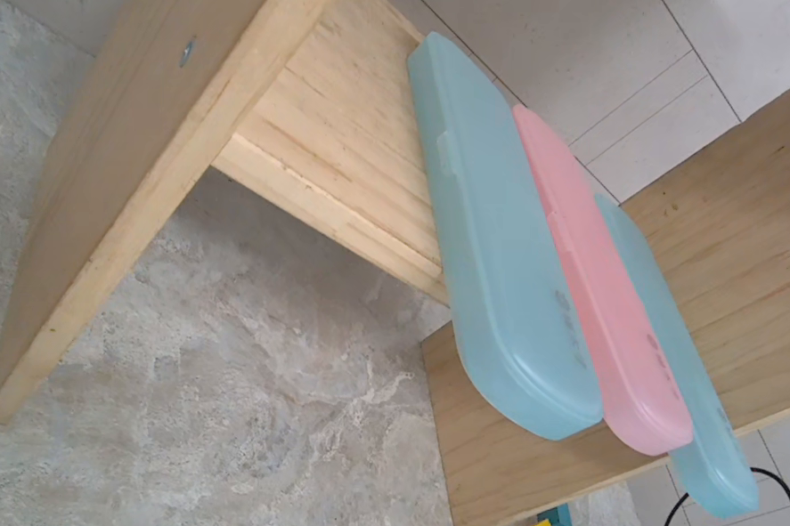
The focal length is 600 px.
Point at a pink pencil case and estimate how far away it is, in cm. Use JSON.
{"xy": [647, 416], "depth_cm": 27.4}
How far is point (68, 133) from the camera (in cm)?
35.6
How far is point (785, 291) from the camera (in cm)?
38.3
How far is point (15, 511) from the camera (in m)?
0.287
